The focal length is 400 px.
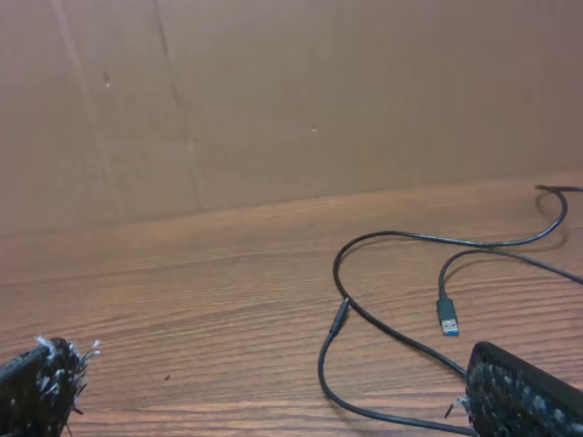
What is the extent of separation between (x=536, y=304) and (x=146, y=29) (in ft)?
1.865

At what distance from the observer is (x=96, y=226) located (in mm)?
661

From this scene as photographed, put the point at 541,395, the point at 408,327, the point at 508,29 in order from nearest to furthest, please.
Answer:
the point at 541,395 → the point at 408,327 → the point at 508,29

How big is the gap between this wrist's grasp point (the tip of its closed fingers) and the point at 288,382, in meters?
0.240

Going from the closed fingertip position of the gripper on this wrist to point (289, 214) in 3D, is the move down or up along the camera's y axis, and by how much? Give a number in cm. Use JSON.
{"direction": "up", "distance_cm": 4.1}

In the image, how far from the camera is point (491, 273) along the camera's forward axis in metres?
0.406

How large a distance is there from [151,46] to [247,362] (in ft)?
1.475

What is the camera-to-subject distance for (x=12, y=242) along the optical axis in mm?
647

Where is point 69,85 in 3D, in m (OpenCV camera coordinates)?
(-0.330, -0.198, 0.570)

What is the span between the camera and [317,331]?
0.363 metres

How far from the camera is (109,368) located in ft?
1.159

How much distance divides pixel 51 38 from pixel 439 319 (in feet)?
2.015

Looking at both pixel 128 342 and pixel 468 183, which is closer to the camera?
pixel 128 342

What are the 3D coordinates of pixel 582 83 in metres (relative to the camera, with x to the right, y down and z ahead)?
(0.402, -0.187, 0.554)

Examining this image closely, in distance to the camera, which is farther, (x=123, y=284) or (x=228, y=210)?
(x=228, y=210)

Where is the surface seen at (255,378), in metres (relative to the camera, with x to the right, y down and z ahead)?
(-0.030, 0.132, 0.324)

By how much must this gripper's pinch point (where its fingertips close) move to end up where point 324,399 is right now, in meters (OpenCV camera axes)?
(0.029, 0.102, 0.202)

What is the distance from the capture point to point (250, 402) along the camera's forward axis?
30.2cm

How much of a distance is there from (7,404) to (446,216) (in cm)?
52.4

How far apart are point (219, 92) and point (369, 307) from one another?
1.231 ft

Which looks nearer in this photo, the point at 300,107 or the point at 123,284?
the point at 123,284

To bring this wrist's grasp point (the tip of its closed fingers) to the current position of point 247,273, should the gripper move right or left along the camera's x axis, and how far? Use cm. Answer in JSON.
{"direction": "left", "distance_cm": 4.9}

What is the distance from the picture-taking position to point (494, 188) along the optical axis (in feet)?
1.906

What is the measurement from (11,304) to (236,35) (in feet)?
1.491

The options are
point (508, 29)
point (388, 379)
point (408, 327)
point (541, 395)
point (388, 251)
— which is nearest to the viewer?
point (541, 395)

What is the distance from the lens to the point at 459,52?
54.1cm

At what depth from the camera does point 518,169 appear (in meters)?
0.610
